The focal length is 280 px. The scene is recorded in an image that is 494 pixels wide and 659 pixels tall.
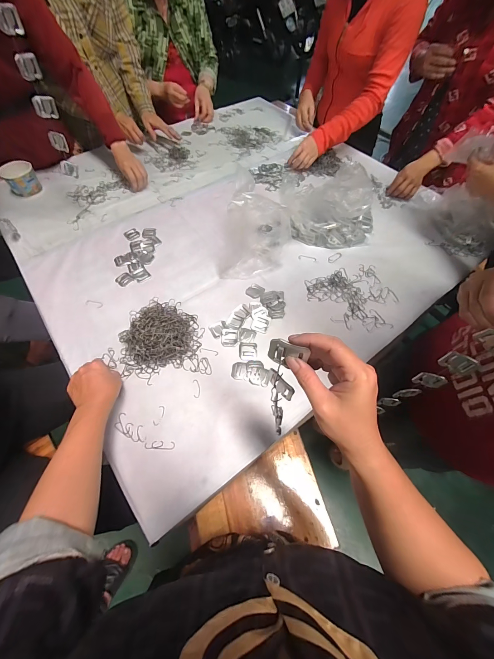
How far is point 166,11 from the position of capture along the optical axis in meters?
1.188

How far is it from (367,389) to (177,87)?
1534 mm

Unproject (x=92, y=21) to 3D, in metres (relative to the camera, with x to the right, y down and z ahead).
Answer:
(-0.531, -1.060, 0.949)

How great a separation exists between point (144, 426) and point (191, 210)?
27.06 inches

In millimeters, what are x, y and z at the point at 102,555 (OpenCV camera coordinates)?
(-166, 260, 318)

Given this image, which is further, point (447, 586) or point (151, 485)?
point (151, 485)

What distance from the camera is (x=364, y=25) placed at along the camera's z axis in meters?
0.883

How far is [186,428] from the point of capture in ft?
1.745

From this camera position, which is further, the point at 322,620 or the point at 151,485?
the point at 151,485

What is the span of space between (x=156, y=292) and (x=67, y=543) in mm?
527

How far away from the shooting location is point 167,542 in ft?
3.704

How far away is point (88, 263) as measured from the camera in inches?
30.19

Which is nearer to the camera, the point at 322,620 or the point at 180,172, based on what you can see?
the point at 322,620

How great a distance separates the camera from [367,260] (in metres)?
0.780

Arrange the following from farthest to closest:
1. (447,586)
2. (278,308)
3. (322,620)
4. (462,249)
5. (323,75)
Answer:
(323,75) → (462,249) → (278,308) → (447,586) → (322,620)

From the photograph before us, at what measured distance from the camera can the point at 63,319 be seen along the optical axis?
0.660m

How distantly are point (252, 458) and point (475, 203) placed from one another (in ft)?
2.925

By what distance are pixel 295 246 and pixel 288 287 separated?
158 millimetres

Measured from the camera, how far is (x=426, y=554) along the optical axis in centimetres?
25.8

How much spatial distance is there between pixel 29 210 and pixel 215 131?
2.657 feet

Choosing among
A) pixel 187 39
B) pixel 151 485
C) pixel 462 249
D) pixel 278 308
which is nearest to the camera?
pixel 151 485

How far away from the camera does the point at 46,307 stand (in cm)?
68.6

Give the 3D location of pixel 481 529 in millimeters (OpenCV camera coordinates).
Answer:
(988, 843, 1163)
